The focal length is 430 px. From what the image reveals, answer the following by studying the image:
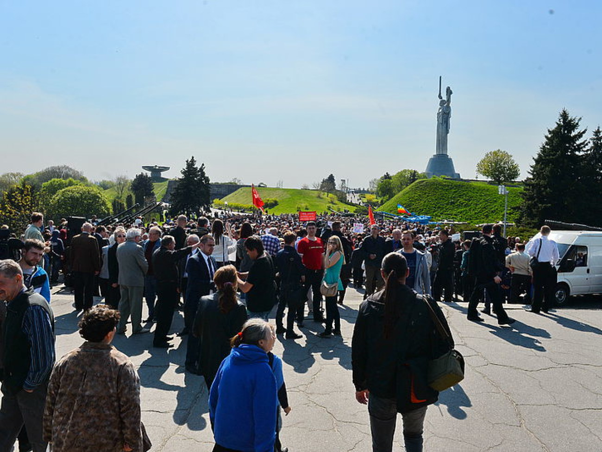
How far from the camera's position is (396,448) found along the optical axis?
425 centimetres

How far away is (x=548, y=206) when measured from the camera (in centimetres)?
3684

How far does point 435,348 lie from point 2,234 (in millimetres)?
9456

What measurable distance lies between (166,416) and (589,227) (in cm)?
1967

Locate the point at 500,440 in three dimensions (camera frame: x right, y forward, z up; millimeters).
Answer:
(2045, 4422, -2199)

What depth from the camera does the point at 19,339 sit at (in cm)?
330

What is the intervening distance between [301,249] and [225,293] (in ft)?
12.9

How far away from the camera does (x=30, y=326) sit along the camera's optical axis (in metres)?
3.31

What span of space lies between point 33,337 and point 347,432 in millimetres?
3105

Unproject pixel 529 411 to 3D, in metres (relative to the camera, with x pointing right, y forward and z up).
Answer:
(2.70, 5.07, -2.19)

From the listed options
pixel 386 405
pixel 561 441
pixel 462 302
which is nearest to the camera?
pixel 386 405

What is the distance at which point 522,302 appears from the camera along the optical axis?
12.5 metres

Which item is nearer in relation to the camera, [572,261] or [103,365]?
[103,365]

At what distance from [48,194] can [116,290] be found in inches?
2423

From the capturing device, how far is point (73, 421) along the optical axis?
8.46 feet

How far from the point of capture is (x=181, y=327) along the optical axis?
835cm

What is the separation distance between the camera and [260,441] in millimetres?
2654

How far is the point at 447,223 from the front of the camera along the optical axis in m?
51.8

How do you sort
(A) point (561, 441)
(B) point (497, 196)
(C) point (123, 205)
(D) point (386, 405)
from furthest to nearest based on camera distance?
(C) point (123, 205), (B) point (497, 196), (A) point (561, 441), (D) point (386, 405)

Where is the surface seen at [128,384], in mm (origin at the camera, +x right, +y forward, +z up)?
(-1056, 2639, -969)

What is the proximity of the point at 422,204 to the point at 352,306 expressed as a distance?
58.9 metres

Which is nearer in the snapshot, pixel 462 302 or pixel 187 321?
pixel 187 321

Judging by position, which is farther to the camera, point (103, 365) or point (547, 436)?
point (547, 436)
